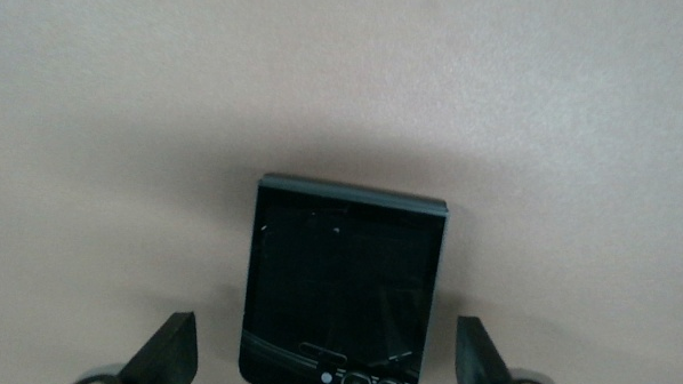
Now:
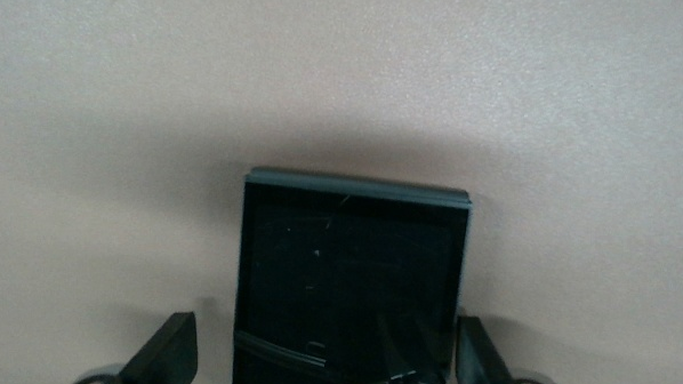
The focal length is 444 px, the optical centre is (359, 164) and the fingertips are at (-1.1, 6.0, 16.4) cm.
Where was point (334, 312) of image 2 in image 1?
[330, 299]
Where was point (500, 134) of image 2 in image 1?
[477, 154]
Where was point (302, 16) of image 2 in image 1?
[311, 46]
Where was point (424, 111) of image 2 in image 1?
[413, 131]
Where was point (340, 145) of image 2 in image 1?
[341, 157]
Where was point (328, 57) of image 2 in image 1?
[333, 82]
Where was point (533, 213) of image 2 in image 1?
[502, 222]
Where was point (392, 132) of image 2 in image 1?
[385, 147]
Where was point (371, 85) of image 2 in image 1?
[369, 107]
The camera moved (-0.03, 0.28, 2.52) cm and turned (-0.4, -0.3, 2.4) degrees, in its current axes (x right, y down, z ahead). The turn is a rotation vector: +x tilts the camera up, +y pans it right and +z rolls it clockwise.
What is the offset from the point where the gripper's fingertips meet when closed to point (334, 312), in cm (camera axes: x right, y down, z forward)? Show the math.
Same point in image 1: (330, 299)
Lens distortion: small
Without the rotation = (330, 299) rotated by (0.4, 0.3, -2.4) degrees = (338, 297)
Disparity in y = 297 - 312 = -15 px
Pixels from centre = 297 - 164 = 133 px
Depth = (focal length × move down - pixels from centre × move ahead) / disparity = (444 × 0.28 - 133 × 2.52) / (-15) = (124.32 - 335.16) / (-15) = -210.84 / (-15) = 14.1 cm
Right of the camera = (x - centre x) × depth / focal length = (334 - 359) × 14.1 / 444 = -0.8 cm
Down from the camera = (y - centre y) × depth / focal length = (312 - 164) × 14.1 / 444 = 4.7 cm
From the fingertips = (right, down, depth) - fingertips = (-0.8, 4.7, 14.1) - (-1.1, 6.0, 16.4) = (0.3, -1.3, -2.3) cm
Would closing now pinch that exact spot? maybe
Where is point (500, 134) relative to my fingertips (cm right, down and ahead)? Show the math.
Same point in image 1: (477, 154)
Lens distortion: small
Without the rotation = (477, 154) rotated by (0.4, 0.3, -2.4) degrees = (479, 146)
Disparity in x = 479 - 500 = -21 px
Pixels from centre = 479 - 359 = 120 px
Depth = (focal length × move right - pixels from centre × move ahead) / disparity = (444 × (-0.03) - 120 × 2.52) / (-21) = (-13.32 - 302.4) / (-21) = -315.72 / (-21) = 15.0 cm
Right of the camera = (x - centre x) × depth / focal length = (500 - 359) × 15.0 / 444 = 4.8 cm
Down from the camera = (y - centre y) × depth / focal length = (134 - 164) × 15.0 / 444 = -1.0 cm
From the fingertips = (right, down, depth) - fingertips = (4.8, -1.0, 15.0) - (-1.1, 6.0, 16.4) = (5.9, -7.0, -1.4) cm
Would closing now pinch that exact spot? no
